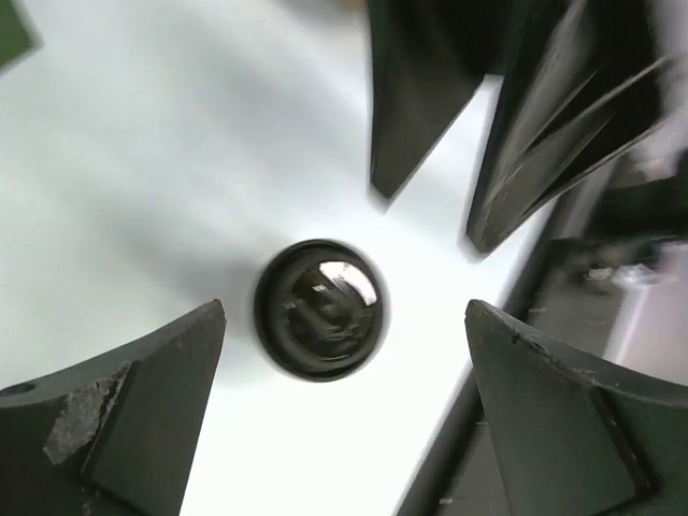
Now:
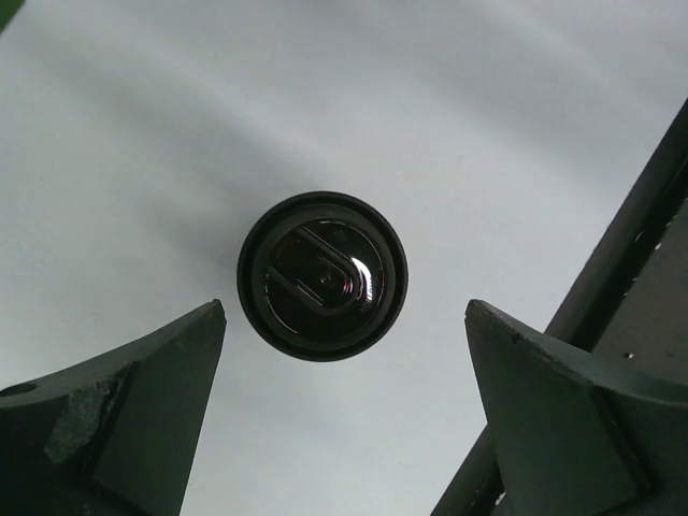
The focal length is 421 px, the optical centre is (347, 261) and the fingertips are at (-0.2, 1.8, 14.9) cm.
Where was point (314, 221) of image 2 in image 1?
[323, 261]
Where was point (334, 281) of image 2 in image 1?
[339, 310]
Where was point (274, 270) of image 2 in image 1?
[290, 298]
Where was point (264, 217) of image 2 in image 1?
[278, 258]
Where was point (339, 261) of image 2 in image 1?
[343, 293]
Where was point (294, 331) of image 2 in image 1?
[303, 353]
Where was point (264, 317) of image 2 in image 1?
[280, 340]
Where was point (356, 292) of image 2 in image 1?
[356, 319]
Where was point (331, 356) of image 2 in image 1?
[331, 375]
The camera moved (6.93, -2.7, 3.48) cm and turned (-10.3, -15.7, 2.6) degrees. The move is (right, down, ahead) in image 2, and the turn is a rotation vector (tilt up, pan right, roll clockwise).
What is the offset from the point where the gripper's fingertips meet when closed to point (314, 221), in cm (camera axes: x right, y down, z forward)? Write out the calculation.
In image 1: (323, 261)
Lens distortion: small
Without the rotation = (323, 261) rotated by (10.3, 15.7, -2.6) degrees = (439, 182)
Parallax in x = 439 - 314 = 125 px
Pixels from centre = 439 - 347 = 92 px
Depth = (focal length * move right - pixels from centre * move ahead) / parallax = (421 * 6.93 - 92 * 3.48) / 125 = (2917.53 - 320.16) / 125 = 2597.37 / 125 = 20.8 cm
Right of the camera = (x - centre x) * depth / focal length = (314 - 347) * 20.8 / 421 = -1.6 cm
Down from the camera = (y - centre y) * depth / focal length = (221 - 261) * 20.8 / 421 = -2.0 cm
Offset = (right, down, depth) - fingertips = (-1.6, -2.0, 20.8) - (-0.2, 1.8, 14.9) = (-1.4, -3.8, 5.9) cm
Between the fingers? no
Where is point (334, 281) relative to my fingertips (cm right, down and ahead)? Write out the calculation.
In image 1: (339, 310)
Lens distortion: small
Without the rotation = (339, 310) rotated by (10.3, 15.7, -2.6) degrees = (457, 232)
Parallax in x = 457 - 334 = 123 px
Pixels from centre = 457 - 347 = 110 px
Depth = (focal length * move right - pixels from centre * move ahead) / parallax = (421 * 6.93 - 110 * 3.48) / 123 = (2917.53 - 382.8) / 123 = 2534.73 / 123 = 20.6 cm
Right of the camera = (x - centre x) * depth / focal length = (334 - 347) * 20.6 / 421 = -0.6 cm
Down from the camera = (y - centre y) * depth / focal length = (281 - 261) * 20.6 / 421 = 1.0 cm
Offset = (right, down, depth) - fingertips = (-0.6, 1.0, 20.6) - (-0.2, 1.8, 14.9) = (-0.4, -0.8, 5.7) cm
Between the fingers? no
